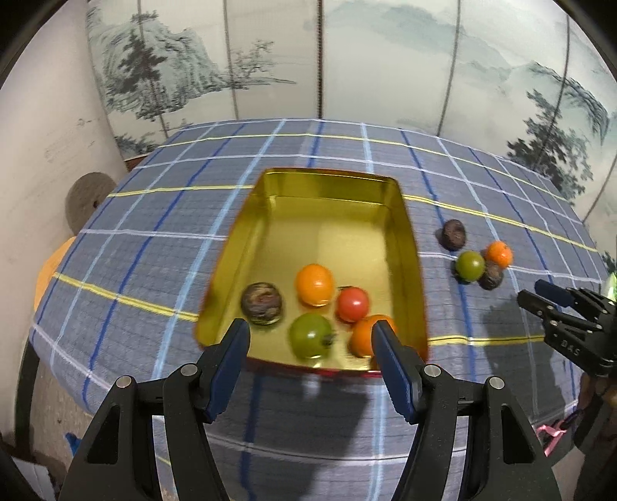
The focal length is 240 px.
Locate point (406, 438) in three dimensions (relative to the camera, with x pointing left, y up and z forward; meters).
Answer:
(-0.080, -0.146, 0.142)

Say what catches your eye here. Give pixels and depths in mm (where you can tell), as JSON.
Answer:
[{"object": "gold tin", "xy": [401, 239], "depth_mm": 252}, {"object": "orange stool", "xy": [50, 270]}, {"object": "grey disc", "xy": [83, 200]}, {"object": "painted folding screen", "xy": [320, 58], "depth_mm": 625}]

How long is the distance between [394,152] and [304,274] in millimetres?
371

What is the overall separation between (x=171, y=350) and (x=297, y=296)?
14.1 cm

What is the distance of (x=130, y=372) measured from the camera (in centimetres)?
17.2

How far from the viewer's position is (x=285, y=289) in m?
0.235

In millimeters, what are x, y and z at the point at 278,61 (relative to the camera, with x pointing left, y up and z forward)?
(125, 810, 700)

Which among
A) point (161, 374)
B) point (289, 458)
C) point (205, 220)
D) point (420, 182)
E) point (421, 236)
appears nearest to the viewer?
point (289, 458)

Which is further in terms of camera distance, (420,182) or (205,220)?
(420,182)

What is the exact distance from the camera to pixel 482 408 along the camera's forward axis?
0.175ft

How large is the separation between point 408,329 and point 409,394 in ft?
0.489

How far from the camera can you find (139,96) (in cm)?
85.6

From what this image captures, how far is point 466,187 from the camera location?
0.365m

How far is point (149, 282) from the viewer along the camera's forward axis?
241 mm

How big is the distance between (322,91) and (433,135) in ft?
1.595

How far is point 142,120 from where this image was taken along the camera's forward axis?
0.997 m

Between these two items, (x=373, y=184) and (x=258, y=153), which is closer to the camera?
(x=373, y=184)

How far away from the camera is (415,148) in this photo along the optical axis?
0.452 meters
